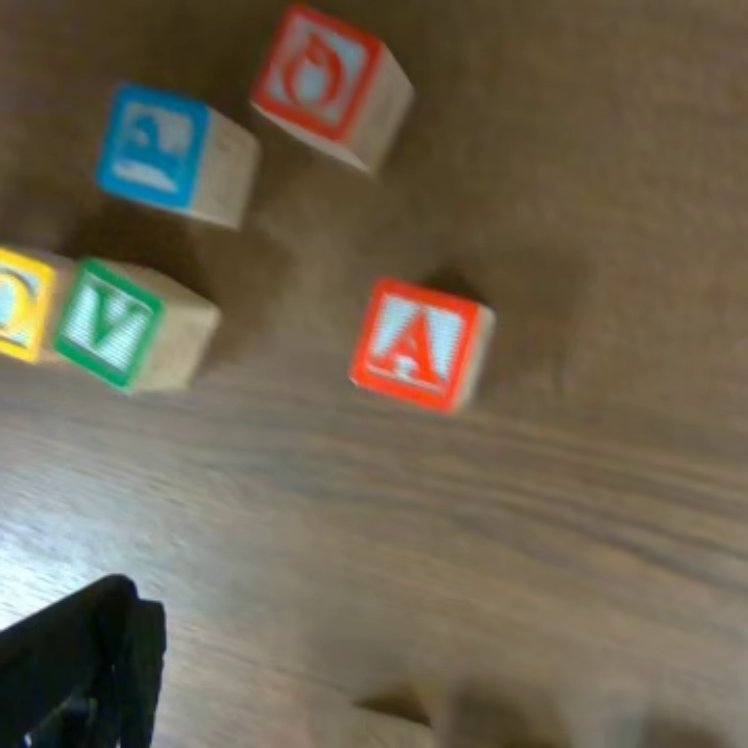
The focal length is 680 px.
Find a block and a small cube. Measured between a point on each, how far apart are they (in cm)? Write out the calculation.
Block: pixel (333, 92), depth ≈ 18.3 cm
Small cube: pixel (15, 281), depth ≈ 20.2 cm
Offset across the image ≈ 11.1 cm
Depth offset = 20.2 − 18.3 = 1.9 cm
Straight-line distance = √(offset across the image² + depth offset²) = √(11.1² + 1.9²) = 11.3 cm
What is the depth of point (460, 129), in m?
0.208
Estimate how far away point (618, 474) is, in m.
0.205
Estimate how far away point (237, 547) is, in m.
0.227
